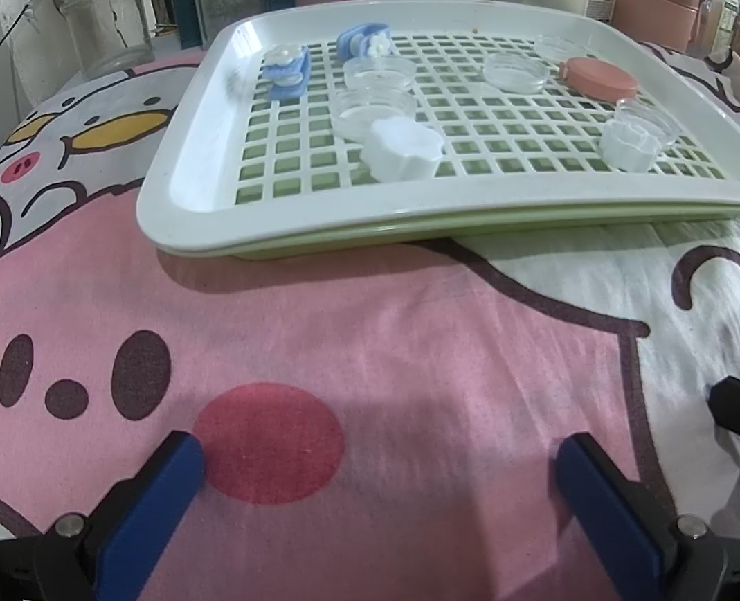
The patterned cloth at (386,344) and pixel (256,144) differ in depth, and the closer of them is the patterned cloth at (386,344).
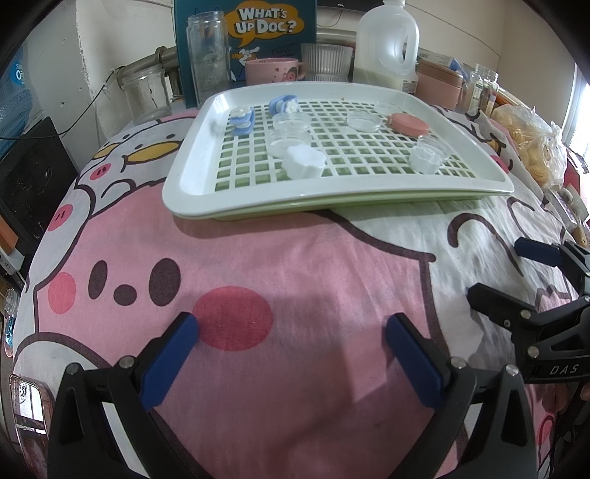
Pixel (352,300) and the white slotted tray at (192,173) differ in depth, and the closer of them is pixel (352,300).
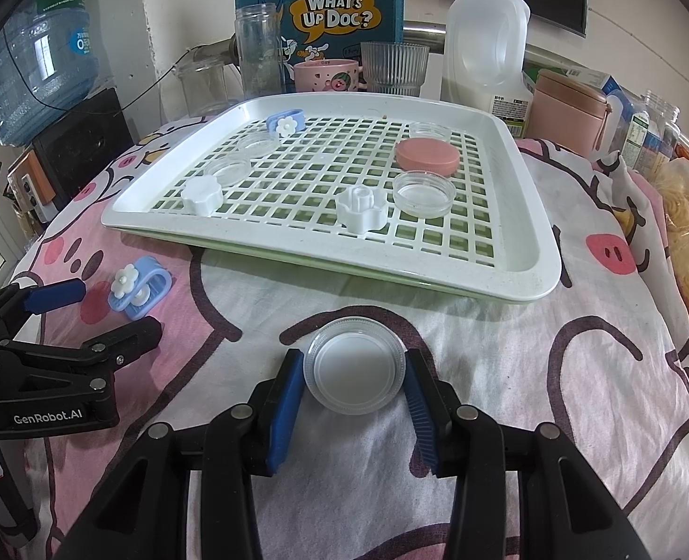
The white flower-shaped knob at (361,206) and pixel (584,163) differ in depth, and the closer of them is the white flower-shaped knob at (361,206).
